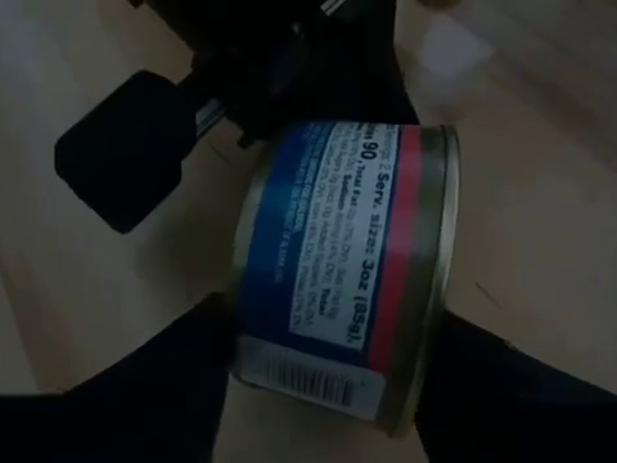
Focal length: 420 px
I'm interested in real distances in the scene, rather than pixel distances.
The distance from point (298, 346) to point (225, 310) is 0.018 m.
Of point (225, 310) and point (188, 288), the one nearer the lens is point (225, 310).
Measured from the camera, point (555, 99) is 0.222 m away.
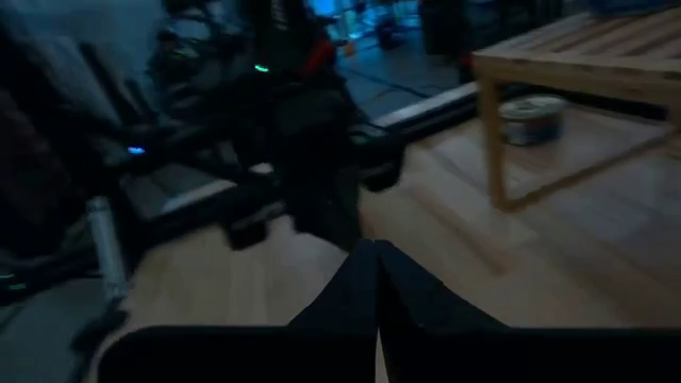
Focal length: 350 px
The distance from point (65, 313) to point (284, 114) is 0.434 m.
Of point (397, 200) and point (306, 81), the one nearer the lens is point (306, 81).
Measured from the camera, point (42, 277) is 0.538 m away.
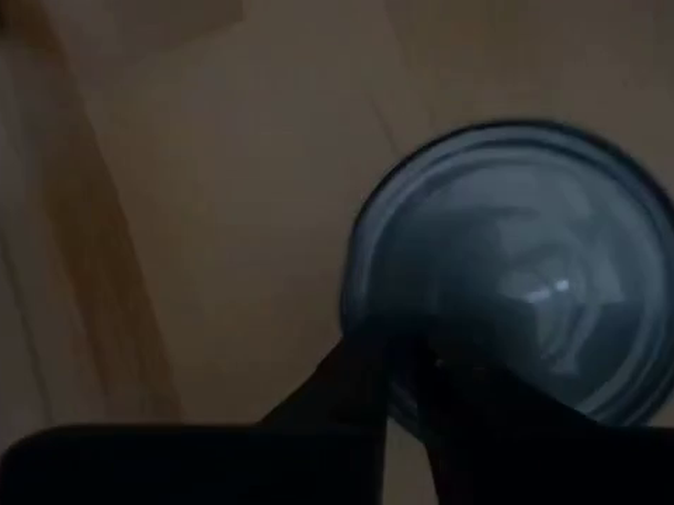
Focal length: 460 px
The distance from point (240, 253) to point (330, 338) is 0.042 m.
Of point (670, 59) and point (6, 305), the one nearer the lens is point (670, 59).
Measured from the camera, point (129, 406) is 0.162 m away.
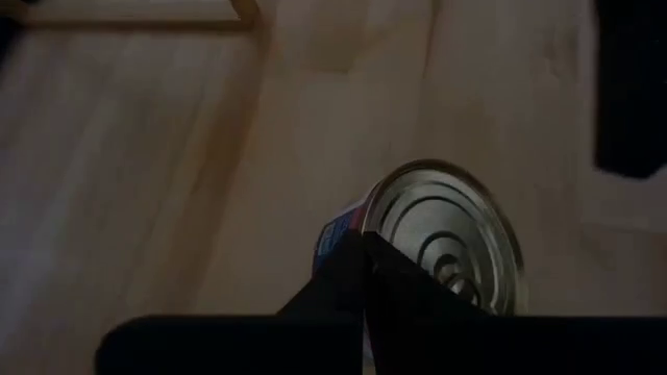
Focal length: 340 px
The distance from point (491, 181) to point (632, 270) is 0.078 m.
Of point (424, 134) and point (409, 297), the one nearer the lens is point (409, 297).
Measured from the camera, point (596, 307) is 0.163 m away.
